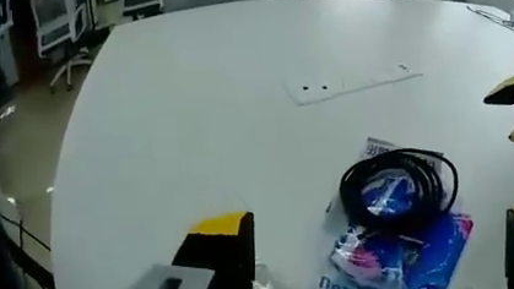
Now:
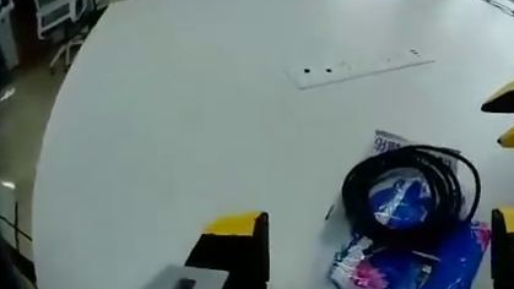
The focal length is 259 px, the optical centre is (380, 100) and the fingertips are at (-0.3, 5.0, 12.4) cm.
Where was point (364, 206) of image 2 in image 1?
[359, 201]
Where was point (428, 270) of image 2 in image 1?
[416, 253]
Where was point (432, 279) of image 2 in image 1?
[419, 261]
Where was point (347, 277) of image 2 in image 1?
[346, 259]
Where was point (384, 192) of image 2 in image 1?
[375, 190]
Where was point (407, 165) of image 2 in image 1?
[395, 167]
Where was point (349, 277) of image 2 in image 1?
[347, 259]
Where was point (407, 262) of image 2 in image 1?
[397, 246]
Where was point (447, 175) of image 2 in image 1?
[430, 174]
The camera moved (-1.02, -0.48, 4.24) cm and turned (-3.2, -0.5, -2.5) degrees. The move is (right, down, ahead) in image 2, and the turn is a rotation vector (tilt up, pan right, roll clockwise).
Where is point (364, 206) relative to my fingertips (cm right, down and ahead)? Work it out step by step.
Same point in image 1: (359, 201)
Lens distortion: small
With the camera's turn undone = (359, 201) rotated by (3.2, 0.5, 2.5) degrees = (358, 184)
Disparity in y = 184 - 206 = -22 px
Pixels from centre = 184 - 100 = 84 px
Depth = (focal length * move down - pixels from centre * move ahead) / disparity = (259 * (-0.48) - 84 * 4.24) / (-22) = (-124.32 - 356.16) / (-22) = -480.48 / (-22) = 21.8 cm
Right of the camera ≈ -1.4 cm
Down from the camera ≈ 9.6 cm
From the fingertips = (right, down, depth) - fingertips = (-1.4, 9.6, 21.8) - (-0.3, 5.0, 12.4) = (-1.1, 4.6, 9.4) cm
Between the fingers? no
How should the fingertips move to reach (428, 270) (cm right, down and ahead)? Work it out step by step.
Same point in image 1: (416, 253)
Lens distortion: too large to triangulate
Depth by eye ≈ 16.3 cm
Right of the camera ≈ 3.7 cm
Down from the camera ≈ 12.9 cm
From the fingertips = (right, down, depth) - fingertips = (3.7, 12.9, 16.3) - (-0.3, 5.0, 12.4) = (4.0, 7.9, 3.9) cm
Between the fingers? no
